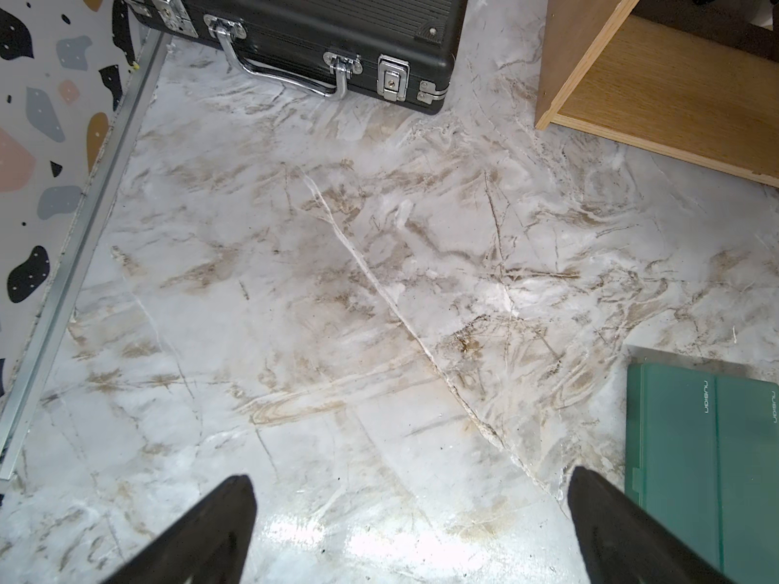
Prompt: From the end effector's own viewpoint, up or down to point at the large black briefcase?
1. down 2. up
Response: 2.

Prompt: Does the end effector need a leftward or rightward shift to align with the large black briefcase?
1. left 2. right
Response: 1.

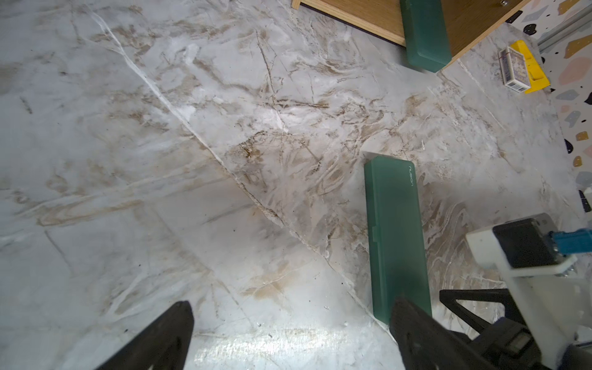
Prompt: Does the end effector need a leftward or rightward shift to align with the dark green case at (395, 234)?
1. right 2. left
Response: 1.

